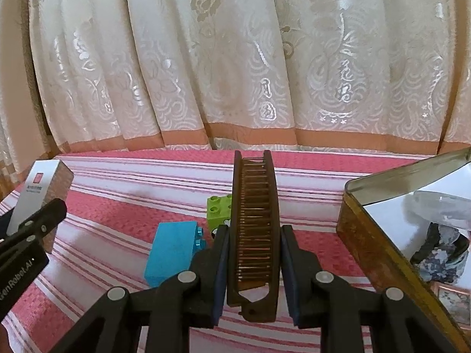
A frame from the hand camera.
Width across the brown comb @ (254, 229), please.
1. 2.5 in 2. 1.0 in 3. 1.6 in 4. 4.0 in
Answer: 2
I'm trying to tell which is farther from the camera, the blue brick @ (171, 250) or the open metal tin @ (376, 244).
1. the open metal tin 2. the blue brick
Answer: 2
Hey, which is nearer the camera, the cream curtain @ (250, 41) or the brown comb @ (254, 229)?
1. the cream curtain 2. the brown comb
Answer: 2
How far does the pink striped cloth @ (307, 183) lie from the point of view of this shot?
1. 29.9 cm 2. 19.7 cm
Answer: 1
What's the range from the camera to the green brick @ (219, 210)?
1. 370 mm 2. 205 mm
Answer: 2
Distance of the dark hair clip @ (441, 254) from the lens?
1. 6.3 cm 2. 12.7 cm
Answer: 2
